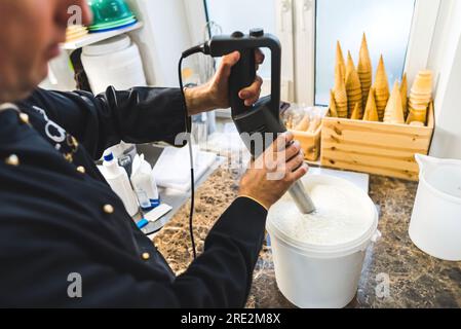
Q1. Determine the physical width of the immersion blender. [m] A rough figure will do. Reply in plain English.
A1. Best guess: 0.1 m.

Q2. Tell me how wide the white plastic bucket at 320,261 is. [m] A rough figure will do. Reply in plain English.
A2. 0.2 m

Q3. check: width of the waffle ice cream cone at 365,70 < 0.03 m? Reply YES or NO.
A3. NO

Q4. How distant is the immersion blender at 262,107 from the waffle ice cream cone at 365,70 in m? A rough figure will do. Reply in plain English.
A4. Estimated: 0.6 m.

